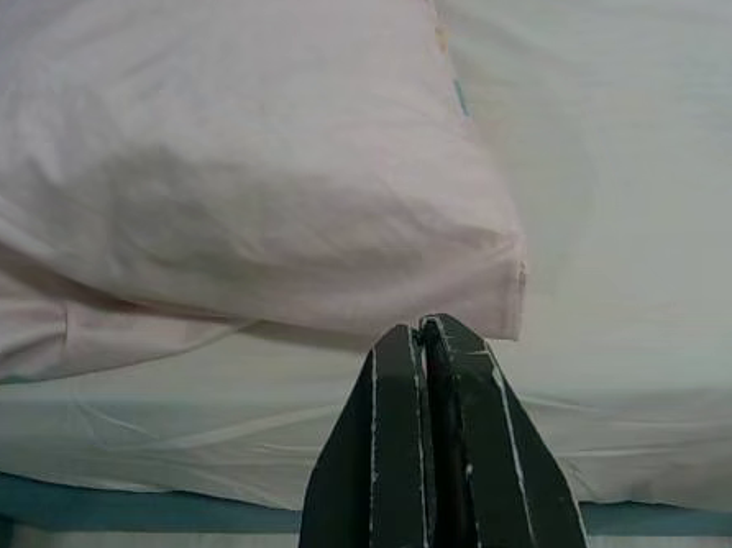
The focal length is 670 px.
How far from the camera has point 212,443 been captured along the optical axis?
424 mm

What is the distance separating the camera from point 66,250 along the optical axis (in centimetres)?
33.3

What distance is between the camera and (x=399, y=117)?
1.123ft

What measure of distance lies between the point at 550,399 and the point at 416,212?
0.155 metres

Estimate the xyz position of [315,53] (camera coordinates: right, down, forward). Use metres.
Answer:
(-0.027, -0.117, 0.350)

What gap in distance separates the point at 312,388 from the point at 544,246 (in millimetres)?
172

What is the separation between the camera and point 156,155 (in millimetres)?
311

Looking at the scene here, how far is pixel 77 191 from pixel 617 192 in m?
0.334

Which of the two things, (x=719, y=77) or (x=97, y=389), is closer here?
(x=97, y=389)

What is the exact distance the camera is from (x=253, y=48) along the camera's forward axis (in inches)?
13.54

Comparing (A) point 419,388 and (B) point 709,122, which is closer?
(A) point 419,388

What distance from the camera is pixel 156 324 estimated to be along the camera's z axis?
38.9cm

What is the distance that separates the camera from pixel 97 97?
0.321 m

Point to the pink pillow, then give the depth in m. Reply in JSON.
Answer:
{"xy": [173, 159], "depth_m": 0.311}

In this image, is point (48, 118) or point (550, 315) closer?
point (48, 118)

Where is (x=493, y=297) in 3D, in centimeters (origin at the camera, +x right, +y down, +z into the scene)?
(6.6, 1.2, 34.4)

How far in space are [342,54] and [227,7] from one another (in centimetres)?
6.8

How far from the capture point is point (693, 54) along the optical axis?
0.510 metres
